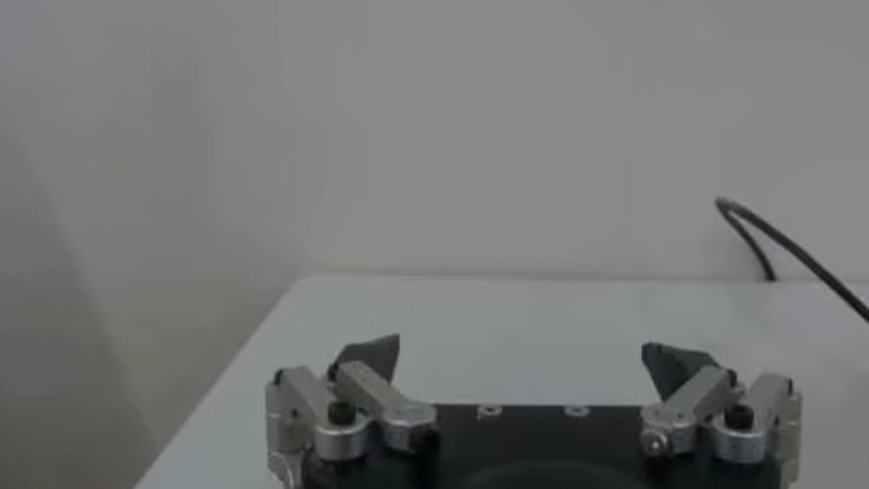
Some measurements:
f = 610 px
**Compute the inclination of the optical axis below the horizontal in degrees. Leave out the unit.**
23

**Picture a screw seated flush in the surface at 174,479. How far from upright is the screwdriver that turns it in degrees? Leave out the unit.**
0

